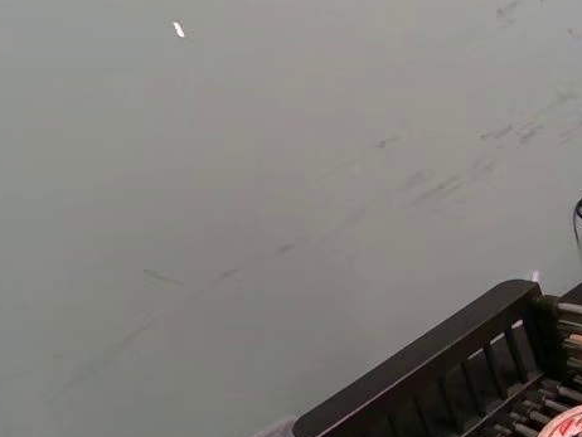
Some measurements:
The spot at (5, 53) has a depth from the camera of 0.348 meters.
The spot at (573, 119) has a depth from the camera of 0.547 meters.
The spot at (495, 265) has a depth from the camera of 0.549 meters.
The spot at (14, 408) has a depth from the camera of 0.412 meters.
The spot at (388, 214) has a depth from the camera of 0.479 meters.
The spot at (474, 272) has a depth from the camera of 0.538 meters.
